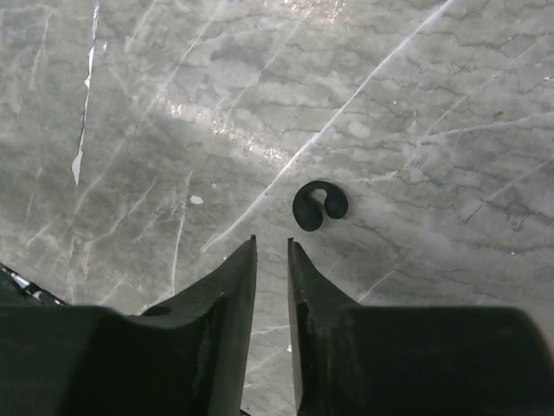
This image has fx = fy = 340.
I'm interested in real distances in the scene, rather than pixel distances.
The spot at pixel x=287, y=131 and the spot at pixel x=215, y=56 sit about 51 mm from each other.
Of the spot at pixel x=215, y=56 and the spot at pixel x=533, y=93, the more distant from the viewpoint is the spot at pixel x=215, y=56.
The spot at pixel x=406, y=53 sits 142 mm from the camera.
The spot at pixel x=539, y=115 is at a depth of 134 mm.
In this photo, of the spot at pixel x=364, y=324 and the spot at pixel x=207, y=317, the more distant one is the spot at pixel x=207, y=317.
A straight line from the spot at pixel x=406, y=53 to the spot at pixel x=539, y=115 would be 58 mm long.
